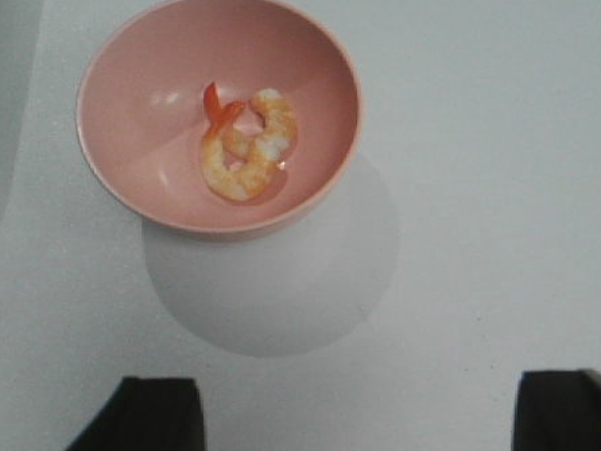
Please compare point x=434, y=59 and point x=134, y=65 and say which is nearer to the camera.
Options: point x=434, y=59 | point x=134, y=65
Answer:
point x=134, y=65
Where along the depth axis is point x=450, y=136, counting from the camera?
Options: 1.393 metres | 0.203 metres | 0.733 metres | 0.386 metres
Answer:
0.386 metres
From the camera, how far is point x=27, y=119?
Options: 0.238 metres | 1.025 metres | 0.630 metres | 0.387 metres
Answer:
0.387 metres
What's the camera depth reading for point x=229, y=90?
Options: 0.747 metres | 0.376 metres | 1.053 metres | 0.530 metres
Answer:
0.376 metres
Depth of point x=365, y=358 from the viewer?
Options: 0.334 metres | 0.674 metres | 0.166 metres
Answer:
0.334 metres
